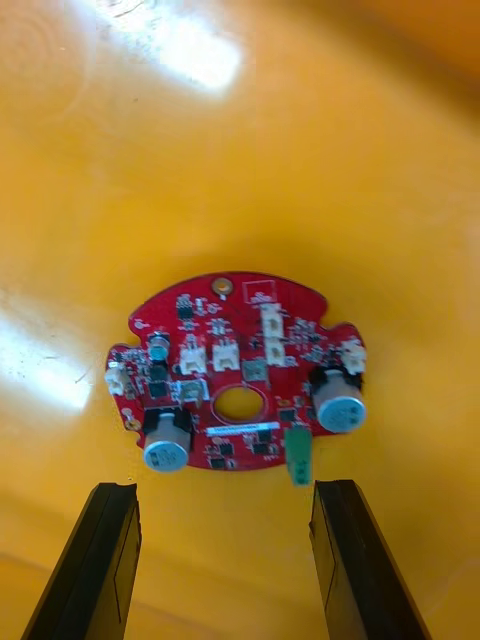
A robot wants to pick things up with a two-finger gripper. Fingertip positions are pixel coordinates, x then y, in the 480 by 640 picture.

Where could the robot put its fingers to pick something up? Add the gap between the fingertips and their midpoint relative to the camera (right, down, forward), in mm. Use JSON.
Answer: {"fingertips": [[85, 340], [332, 280]], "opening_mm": 90, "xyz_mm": [-9, 0, 137]}

